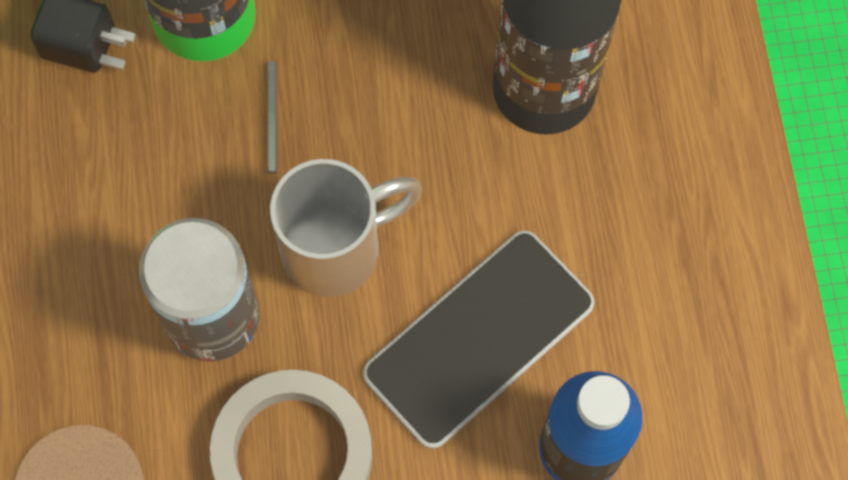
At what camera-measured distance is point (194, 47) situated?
1225 millimetres

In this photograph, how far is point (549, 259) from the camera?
1196 mm

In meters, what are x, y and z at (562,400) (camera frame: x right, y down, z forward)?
(0.085, 0.099, 1.058)

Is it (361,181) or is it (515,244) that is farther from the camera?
(515,244)

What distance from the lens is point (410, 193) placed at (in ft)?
3.81

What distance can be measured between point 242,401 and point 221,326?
70mm

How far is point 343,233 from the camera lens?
1205mm

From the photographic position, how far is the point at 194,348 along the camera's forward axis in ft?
3.75

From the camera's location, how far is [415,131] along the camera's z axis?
4.044 ft

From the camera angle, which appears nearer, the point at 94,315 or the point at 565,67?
the point at 565,67

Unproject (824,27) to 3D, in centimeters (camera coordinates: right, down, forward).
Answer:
(52.7, -27.9, 225.7)

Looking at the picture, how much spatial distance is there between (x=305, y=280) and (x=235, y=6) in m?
0.20

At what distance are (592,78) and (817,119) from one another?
112.9 centimetres

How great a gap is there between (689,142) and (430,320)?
0.754 ft

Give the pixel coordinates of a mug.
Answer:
[332,223]

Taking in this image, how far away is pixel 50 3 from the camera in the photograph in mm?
1213

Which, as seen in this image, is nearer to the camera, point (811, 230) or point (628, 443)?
point (628, 443)

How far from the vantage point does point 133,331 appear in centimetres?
118.7
